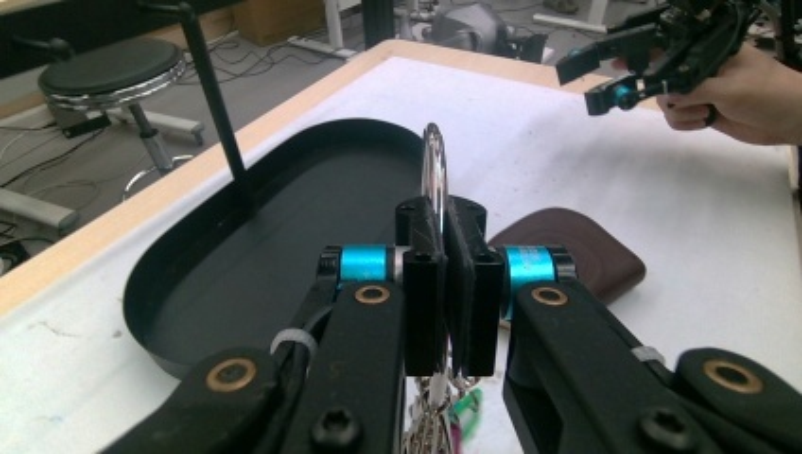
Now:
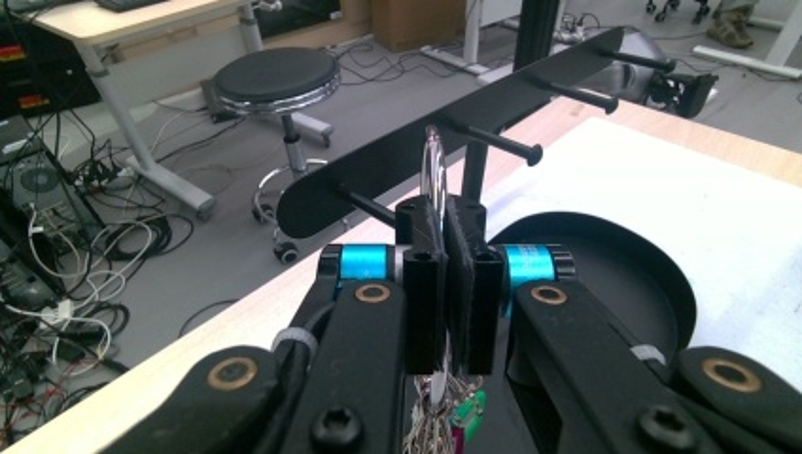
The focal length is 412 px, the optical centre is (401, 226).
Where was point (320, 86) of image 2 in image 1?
[164, 71]
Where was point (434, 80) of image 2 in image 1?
[304, 68]
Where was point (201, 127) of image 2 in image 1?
[52, 144]
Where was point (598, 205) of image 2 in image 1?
[387, 117]
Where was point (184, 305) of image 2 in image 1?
hidden
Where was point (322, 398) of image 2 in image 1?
on the gripper
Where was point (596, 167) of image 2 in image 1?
[390, 91]
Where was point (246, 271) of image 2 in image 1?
hidden
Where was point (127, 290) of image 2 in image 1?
out of view
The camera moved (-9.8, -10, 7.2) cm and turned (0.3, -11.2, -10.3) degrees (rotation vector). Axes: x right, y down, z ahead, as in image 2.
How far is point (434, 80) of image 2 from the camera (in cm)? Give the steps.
Same point in image 1: (304, 68)
Lens distortion: small
With the camera's turn undone = (304, 68) rotated by (-0.3, 11.2, 10.3) degrees = (415, 66)
Parallax in x = 415 − 434 = -19 px
Pixels from centre = 415 − 401 = 14 px
Depth = (focal length × move right − pixels from centre × move ahead) ÷ parallax = (412 × (-9.8) − 14 × 7.2) ÷ (-19) = (-4037.6 − 100.8) ÷ (-19) = -4138.4 ÷ (-19) = 217.8 cm
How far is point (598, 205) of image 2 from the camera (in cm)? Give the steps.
Same point in image 1: (387, 117)
Lens distortion: small
With the camera's turn undone = (387, 117) rotated by (-0.3, 11.2, 10.3) degrees = (488, 124)
Parallax in x = 488 − 598 = -110 px
Pixels from centre = 488 − 401 = 87 px
Depth = (focal length × move right − pixels from centre × move ahead) ÷ parallax = (412 × (-9.8) − 87 × 7.2) ÷ (-110) = (-4037.6 − 626.4) ÷ (-110) = -4664 ÷ (-110) = 42.4 cm
